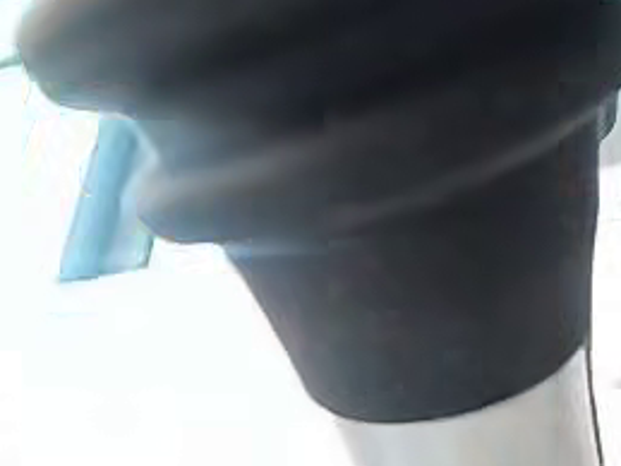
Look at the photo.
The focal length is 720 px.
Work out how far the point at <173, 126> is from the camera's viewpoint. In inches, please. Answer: 2.2 in
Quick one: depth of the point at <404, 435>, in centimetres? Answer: 6.1 cm
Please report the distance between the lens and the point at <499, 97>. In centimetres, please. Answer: 5.0 cm
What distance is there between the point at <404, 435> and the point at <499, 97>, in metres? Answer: 0.029 m
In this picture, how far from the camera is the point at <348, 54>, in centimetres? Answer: 5.0 cm
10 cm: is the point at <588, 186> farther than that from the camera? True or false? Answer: false
